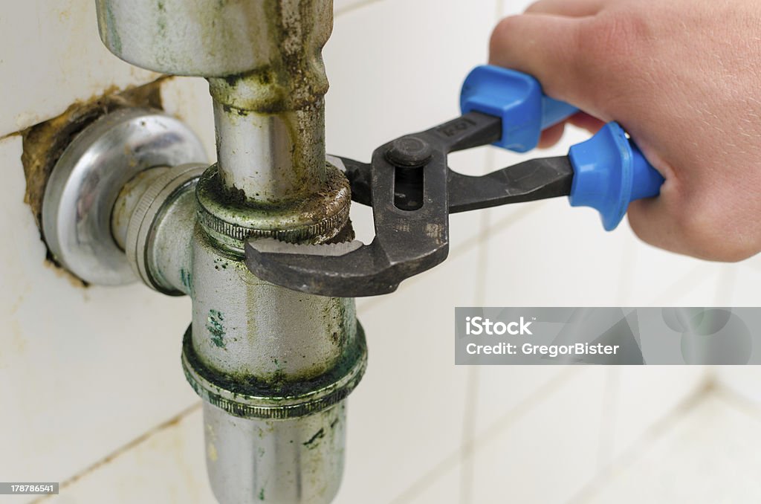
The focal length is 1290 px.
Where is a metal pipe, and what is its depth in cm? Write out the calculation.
Pixel: (271, 152)
Edge pixels: (217, 144), (324, 159)
Size in the image = √((324 - 217)² + (159 - 144)²) = 108 px
Real size ≈ 3.1 cm
Distance = focal length · real size / size in the image = 1290 · 3.1 / 108 = 37.0 cm
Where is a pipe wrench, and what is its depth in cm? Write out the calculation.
Pixel: (443, 190)
Edge pixels: (251, 270), (620, 126)
Size in the image = √((620 - 251)² + (270 - 126)²) = 396 px
Real size ≈ 13.3 cm
Distance = focal length · real size / size in the image = 1290 · 13.3 / 396 = 43.3 cm
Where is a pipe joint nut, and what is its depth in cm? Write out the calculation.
Pixel: (276, 392)
Edge pixels: (194, 388), (358, 382)
Size in the image = √((358 - 194)² + (388 - 382)²) = 164 px
Real size ≈ 5.0 cm
Distance = focal length · real size / size in the image = 1290 · 5.0 / 164 = 39.3 cm
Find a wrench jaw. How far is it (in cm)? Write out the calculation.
Pixel: (334, 267)
Edge pixels: (246, 262), (445, 258)
Size in the image = √((445 - 246)² + (262 - 258)²) = 199 px
Real size ≈ 5.6 cm
Distance = focal length · real size / size in the image = 1290 · 5.6 / 199 = 36.3 cm
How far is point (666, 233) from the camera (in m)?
0.475
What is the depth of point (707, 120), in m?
0.447
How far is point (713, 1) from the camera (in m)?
0.458
